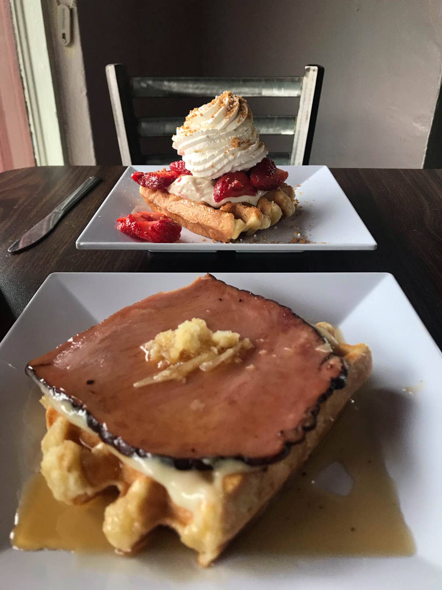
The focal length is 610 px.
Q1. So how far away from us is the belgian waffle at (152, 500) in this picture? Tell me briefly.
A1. It's 23.2 centimetres away.

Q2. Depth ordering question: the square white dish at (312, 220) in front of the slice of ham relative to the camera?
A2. no

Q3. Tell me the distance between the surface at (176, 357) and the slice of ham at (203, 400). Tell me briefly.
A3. My estimate is 2.4 centimetres.

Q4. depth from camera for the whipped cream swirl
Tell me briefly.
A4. I'd say 47.0 centimetres.

